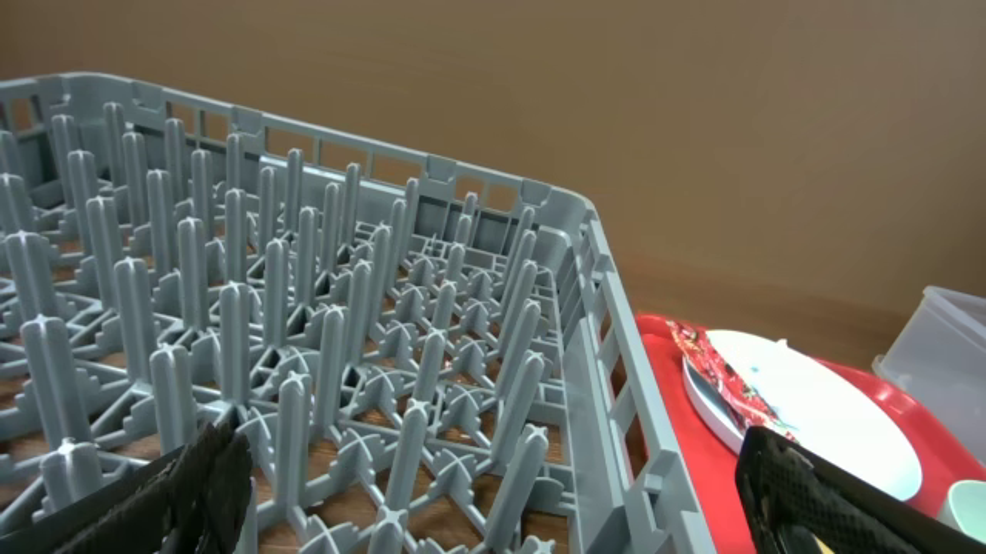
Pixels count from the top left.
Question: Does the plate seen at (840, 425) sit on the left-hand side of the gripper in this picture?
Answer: no

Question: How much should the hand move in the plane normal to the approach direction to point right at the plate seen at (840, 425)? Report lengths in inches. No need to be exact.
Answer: right: 12 inches and down: 9 inches

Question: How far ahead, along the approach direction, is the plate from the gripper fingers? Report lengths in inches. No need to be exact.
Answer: 10 inches

